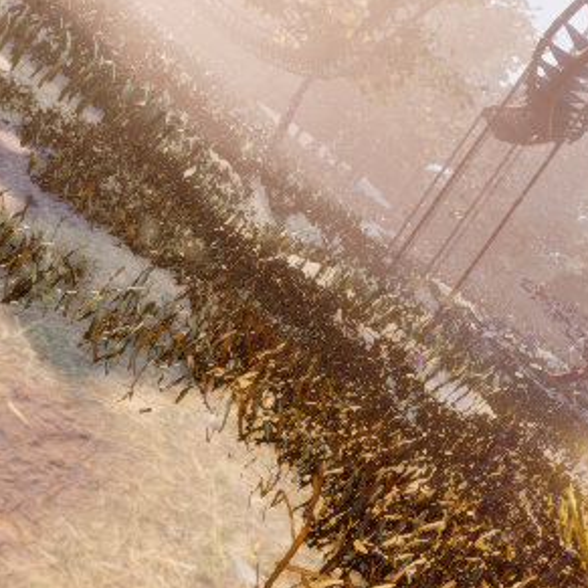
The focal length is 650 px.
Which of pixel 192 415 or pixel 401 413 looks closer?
pixel 192 415

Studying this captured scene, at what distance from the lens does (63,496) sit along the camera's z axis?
127 inches

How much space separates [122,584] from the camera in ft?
9.69

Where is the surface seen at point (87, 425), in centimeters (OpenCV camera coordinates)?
(-120, 76, 387)

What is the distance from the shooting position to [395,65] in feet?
128

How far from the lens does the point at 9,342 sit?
13.7ft

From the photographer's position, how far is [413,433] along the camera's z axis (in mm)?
12663

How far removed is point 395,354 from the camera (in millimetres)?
13801

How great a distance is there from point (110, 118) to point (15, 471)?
1004 centimetres

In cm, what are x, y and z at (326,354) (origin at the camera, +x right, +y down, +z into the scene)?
(56, 99, 1079)

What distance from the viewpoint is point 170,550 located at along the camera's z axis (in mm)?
3340

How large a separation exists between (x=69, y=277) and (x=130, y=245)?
7.45ft

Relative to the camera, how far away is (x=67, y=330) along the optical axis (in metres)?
4.77

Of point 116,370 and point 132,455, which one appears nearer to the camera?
point 132,455

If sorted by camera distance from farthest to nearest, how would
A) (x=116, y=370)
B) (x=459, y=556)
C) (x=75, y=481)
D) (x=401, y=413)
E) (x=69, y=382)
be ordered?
(x=401, y=413)
(x=459, y=556)
(x=116, y=370)
(x=69, y=382)
(x=75, y=481)

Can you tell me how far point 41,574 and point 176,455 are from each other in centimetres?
144

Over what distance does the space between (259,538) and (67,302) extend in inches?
87.5

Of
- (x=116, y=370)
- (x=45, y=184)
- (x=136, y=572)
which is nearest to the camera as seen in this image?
(x=136, y=572)

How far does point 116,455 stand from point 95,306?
155cm

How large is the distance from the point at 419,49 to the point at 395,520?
3342 cm

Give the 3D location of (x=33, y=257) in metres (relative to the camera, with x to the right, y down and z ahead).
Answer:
(-2.15, -0.31, 5.45)

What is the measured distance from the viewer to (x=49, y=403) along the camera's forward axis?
12.6 feet
